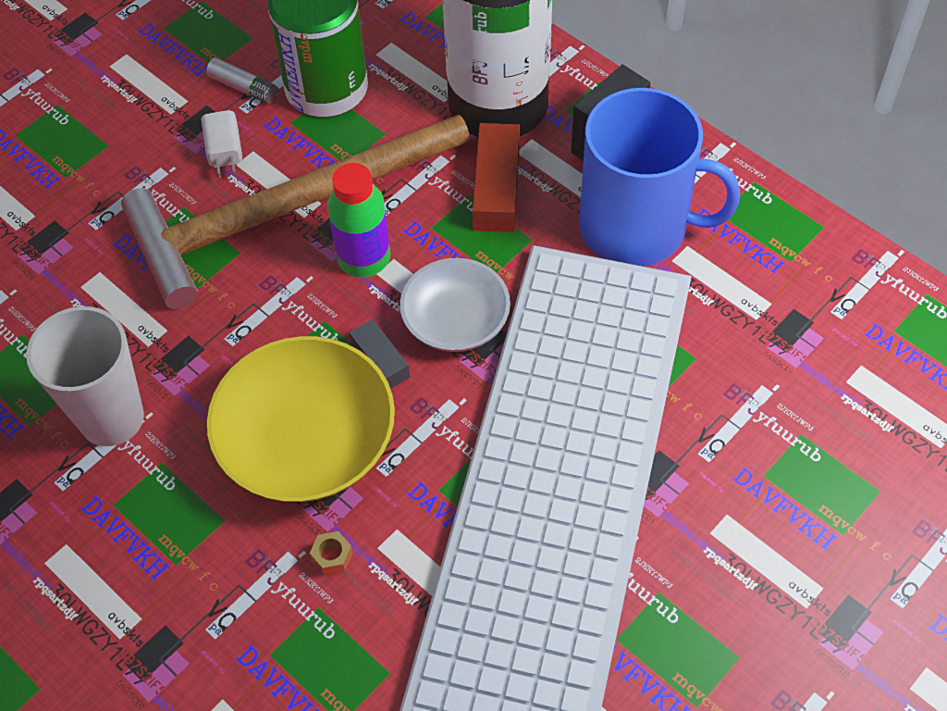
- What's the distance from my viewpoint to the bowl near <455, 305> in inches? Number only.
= 43.4
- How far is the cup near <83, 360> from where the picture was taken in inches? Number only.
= 40.6
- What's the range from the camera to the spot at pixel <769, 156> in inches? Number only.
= 87.5
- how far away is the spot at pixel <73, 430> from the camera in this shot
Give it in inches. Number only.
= 41.5
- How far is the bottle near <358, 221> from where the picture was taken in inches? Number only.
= 41.8
